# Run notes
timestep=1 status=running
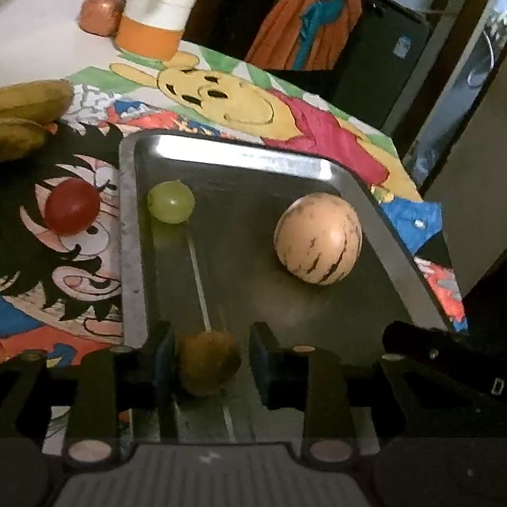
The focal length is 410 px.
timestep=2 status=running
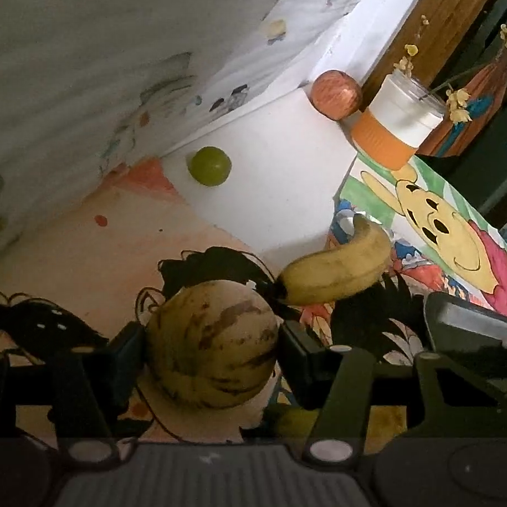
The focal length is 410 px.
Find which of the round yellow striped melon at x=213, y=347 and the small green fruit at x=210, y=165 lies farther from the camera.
The small green fruit
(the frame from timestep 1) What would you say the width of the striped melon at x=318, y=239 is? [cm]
Approx. 5.2 centimetres
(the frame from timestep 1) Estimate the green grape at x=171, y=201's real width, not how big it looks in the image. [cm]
Approx. 2.8 centimetres
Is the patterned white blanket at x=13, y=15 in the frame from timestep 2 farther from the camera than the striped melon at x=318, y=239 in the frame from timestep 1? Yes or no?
No
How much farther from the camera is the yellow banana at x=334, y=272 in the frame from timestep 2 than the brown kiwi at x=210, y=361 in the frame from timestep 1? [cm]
7.6 centimetres
